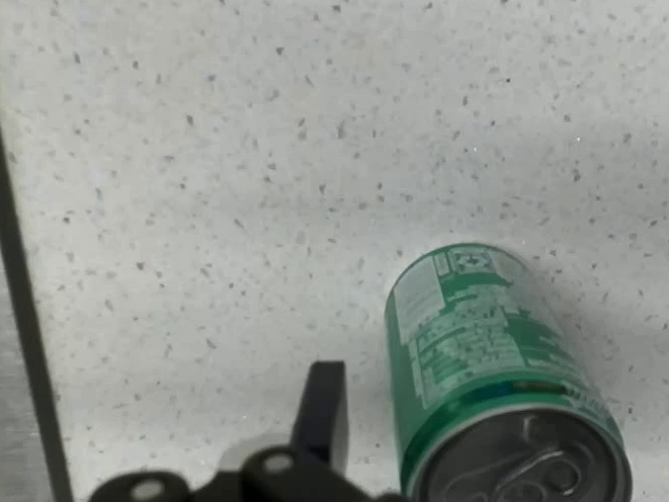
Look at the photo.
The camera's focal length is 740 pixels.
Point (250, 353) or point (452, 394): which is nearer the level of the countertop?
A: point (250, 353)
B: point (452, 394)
A
